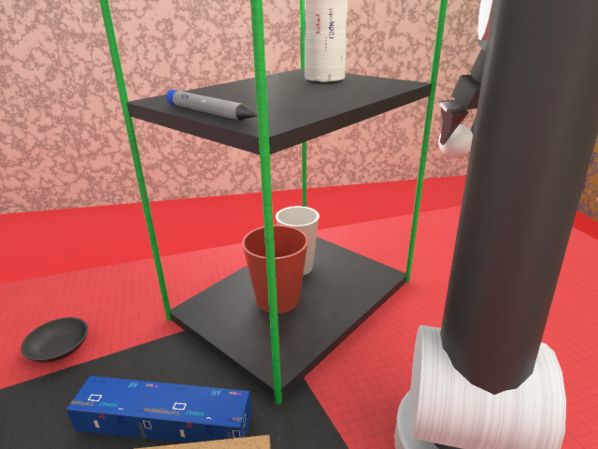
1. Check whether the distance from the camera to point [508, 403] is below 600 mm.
Yes
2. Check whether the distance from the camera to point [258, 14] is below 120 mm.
No
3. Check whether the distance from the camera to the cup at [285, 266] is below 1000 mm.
Yes
